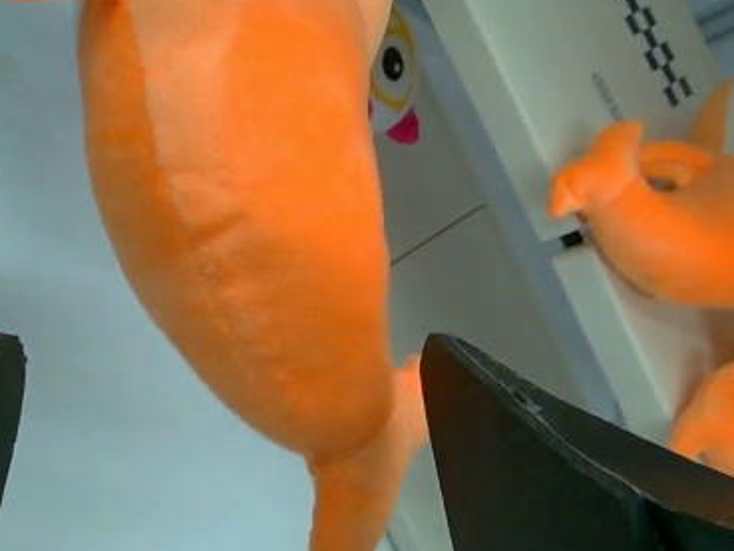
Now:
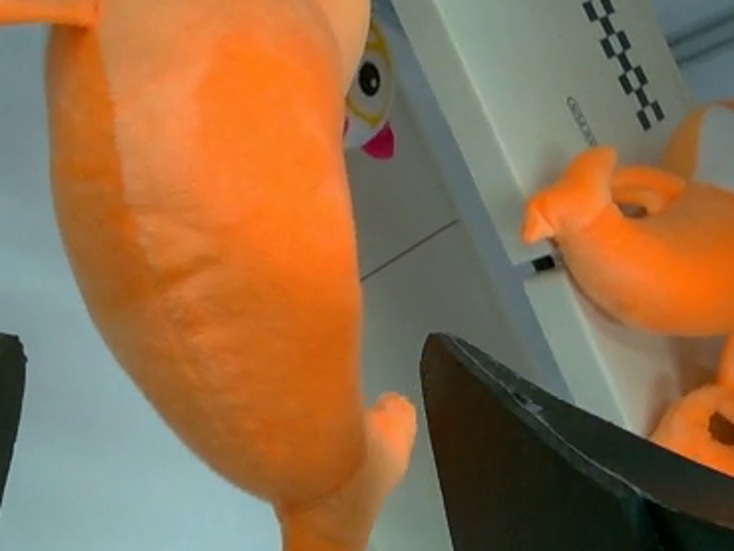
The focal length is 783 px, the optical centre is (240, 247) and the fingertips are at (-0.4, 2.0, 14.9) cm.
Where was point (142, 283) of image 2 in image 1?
[175, 240]
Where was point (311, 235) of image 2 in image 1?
[337, 192]
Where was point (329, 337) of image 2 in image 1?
[357, 289]
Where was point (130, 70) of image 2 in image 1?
[160, 39]
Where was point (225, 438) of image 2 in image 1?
[258, 390]
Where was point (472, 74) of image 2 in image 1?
[496, 52]
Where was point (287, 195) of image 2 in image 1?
[314, 154]
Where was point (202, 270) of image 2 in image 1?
[233, 226]
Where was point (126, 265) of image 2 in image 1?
[159, 224]
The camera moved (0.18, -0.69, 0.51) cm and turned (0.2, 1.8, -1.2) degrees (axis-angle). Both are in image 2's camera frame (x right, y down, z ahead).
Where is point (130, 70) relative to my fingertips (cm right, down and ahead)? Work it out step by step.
Same point in image 1: (160, 39)
Lens distortion: small
Corrected for the turn = (160, 39) rotated by (-0.2, -1.8, 1.2) degrees = (140, 39)
Parallax in y = 39 − 70 = -31 px
Pixels from centre = 39 − 247 = -208 px
Depth = (focal length × move down − pixels from centre × move ahead) ÷ parallax = (783 × (-0.69) − (-208) × 0.51) ÷ (-31) = (-540.27 − (-106.08)) ÷ (-31) = -434.19 ÷ (-31) = 14.0 cm
Right of the camera = (x − centre x) × depth ÷ focal length = (130 − 240) × 14.0 ÷ 783 = -2.0 cm
Down from the camera = (y − centre y) × depth ÷ focal length = (70 − 247) × 14.0 ÷ 783 = -3.2 cm
Offset = (right, down, depth) − fingertips = (-2.0, -3.2, 14.0) − (-0.4, 2.0, 14.9) = (-1.6, -5.2, -0.9) cm
Between the fingers? no
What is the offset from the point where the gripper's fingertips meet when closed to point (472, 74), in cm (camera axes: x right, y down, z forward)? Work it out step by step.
Same point in image 1: (496, 52)
Lens distortion: small
Corrected for the turn = (496, 52) rotated by (-0.2, -1.8, 1.2) degrees = (473, 62)
Parallax in y = 62 − 74 = -12 px
Pixels from centre = 62 − 247 = -185 px
Depth = (focal length × move down − pixels from centre × move ahead) ÷ parallax = (783 × (-0.69) − (-185) × 0.51) ÷ (-12) = (-540.27 − (-94.35)) ÷ (-12) = -445.92 ÷ (-12) = 37.2 cm
Right of the camera = (x − centre x) × depth ÷ focal length = (472 − 240) × 37.2 ÷ 783 = 11.0 cm
Down from the camera = (y − centre y) × depth ÷ focal length = (74 − 247) × 37.2 ÷ 783 = -8.2 cm
Offset = (right, down, depth) − fingertips = (11.0, -8.2, 37.2) − (-0.4, 2.0, 14.9) = (11.4, -10.2, 22.3) cm
Between the fingers? no
